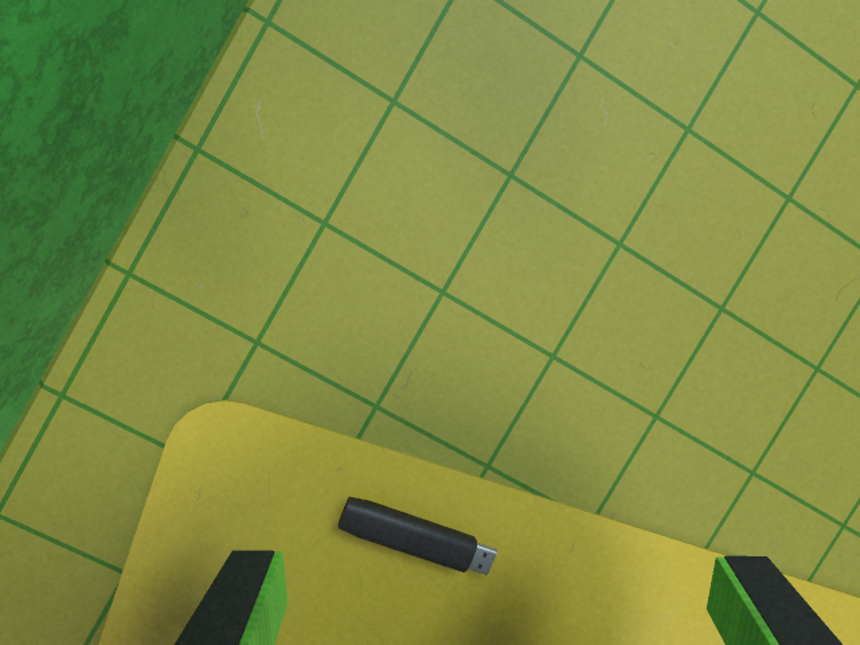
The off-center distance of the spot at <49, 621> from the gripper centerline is 5 inches left.
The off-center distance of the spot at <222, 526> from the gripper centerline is 3 inches left.
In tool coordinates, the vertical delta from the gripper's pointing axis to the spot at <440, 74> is 4 inches up.
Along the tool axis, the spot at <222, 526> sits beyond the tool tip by 2 inches.
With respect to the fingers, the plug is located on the left.
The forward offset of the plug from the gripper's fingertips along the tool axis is 2 inches.
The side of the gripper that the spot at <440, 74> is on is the left.
